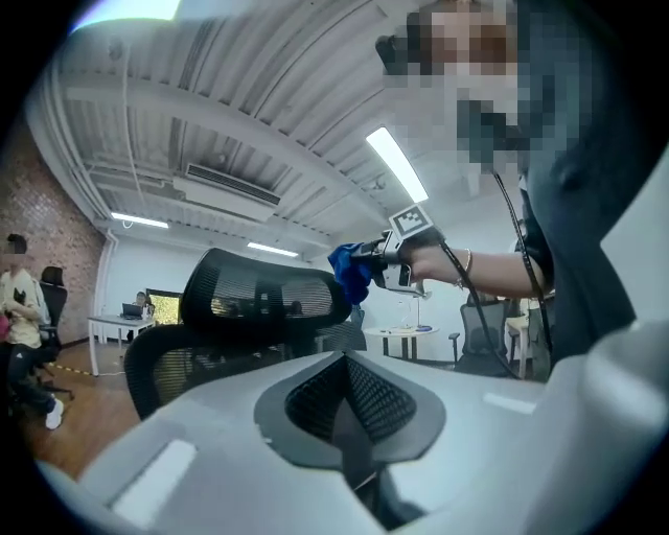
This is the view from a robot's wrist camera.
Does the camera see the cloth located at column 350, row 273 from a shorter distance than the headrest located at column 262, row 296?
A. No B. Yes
A
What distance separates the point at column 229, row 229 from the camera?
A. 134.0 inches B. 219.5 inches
A
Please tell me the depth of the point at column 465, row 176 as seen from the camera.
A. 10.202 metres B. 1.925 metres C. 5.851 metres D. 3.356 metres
B
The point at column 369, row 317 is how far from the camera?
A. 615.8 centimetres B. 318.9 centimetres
B
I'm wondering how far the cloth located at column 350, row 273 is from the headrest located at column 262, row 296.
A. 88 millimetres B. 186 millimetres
B
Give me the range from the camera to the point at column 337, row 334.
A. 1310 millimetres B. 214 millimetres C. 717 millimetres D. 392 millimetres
D
